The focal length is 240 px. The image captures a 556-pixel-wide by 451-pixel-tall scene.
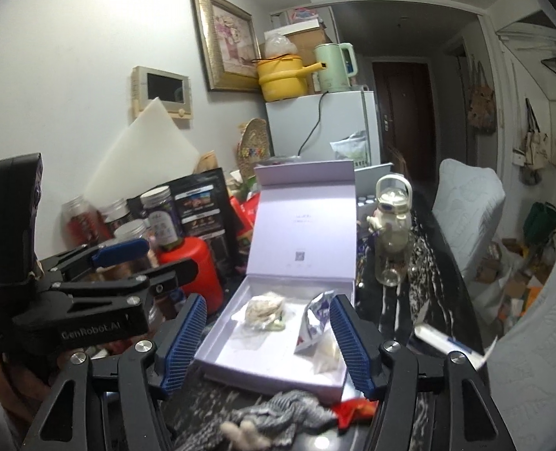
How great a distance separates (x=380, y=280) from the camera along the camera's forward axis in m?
0.487

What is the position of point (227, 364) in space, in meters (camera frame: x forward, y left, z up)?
(0.352, 0.083, -0.235)

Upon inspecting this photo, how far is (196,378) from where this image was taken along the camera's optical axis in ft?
1.077

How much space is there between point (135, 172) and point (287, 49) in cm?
83.2

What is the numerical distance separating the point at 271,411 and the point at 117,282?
232 mm

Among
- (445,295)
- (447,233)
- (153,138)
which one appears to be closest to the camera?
(445,295)

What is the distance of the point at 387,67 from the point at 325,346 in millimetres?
4001

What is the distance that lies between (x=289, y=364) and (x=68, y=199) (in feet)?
1.752

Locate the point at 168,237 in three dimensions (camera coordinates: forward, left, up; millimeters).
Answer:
(421, 206, -21)

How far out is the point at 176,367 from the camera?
0.080 m

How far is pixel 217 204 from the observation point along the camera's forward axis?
515 millimetres

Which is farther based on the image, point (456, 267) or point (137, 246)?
point (456, 267)

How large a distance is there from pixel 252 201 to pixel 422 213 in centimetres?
61.0

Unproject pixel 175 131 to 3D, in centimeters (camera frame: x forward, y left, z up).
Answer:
(62.9, 29.9, 28.1)

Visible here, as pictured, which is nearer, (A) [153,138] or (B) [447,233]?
(A) [153,138]

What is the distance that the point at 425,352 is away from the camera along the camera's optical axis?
0.246m

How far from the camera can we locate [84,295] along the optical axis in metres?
0.104

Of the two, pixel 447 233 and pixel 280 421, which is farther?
pixel 447 233

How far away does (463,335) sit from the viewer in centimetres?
30.4

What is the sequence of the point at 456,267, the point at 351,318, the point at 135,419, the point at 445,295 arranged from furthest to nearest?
the point at 456,267 → the point at 445,295 → the point at 351,318 → the point at 135,419

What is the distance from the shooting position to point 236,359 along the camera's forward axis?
36.2 centimetres

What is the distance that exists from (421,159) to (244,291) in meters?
3.870

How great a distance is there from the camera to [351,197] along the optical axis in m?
0.499
